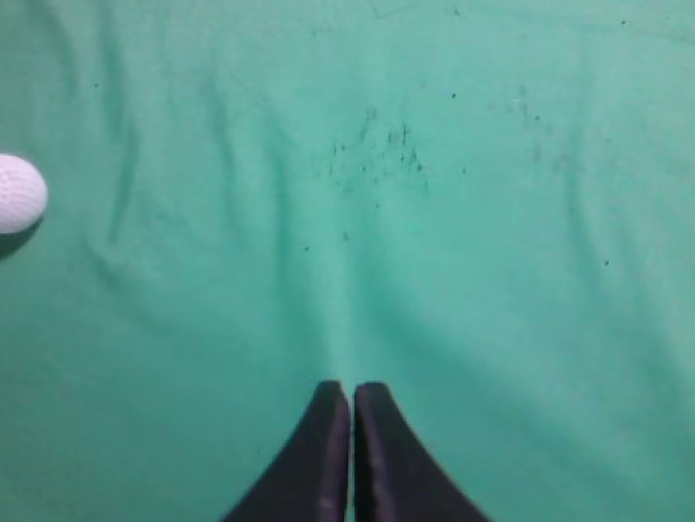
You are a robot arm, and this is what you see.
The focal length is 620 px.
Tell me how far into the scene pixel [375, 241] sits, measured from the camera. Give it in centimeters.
30 cm
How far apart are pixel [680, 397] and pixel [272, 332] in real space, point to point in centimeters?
18 cm
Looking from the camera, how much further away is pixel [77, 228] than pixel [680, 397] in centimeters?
8 cm
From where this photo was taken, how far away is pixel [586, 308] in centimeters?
28 cm
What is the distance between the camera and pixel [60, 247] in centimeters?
33 cm
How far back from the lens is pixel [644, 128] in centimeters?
30 cm
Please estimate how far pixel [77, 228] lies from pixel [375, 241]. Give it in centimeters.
16 cm
